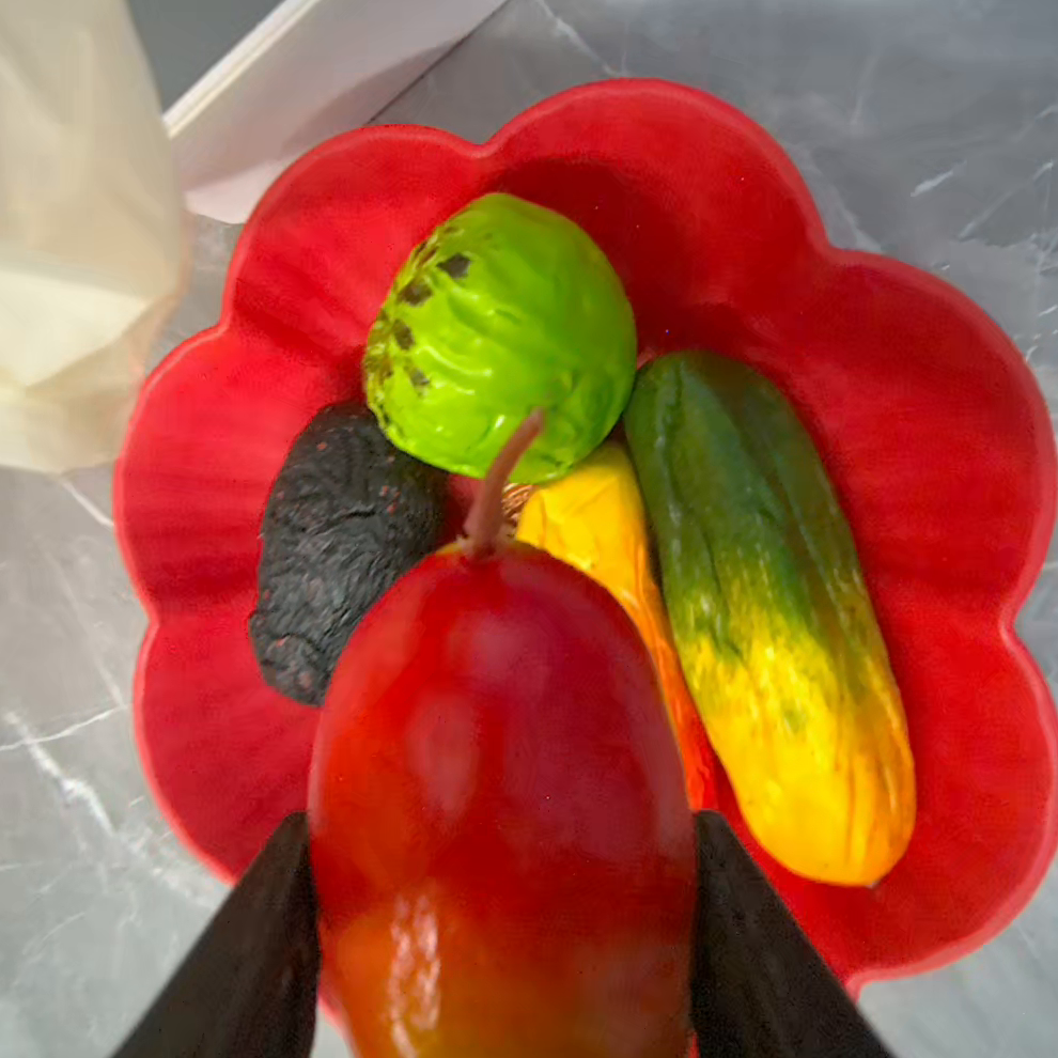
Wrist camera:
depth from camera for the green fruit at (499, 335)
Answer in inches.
6.1 inches
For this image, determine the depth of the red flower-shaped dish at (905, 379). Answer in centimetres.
17.3 centimetres
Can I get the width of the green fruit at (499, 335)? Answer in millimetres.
62 millimetres
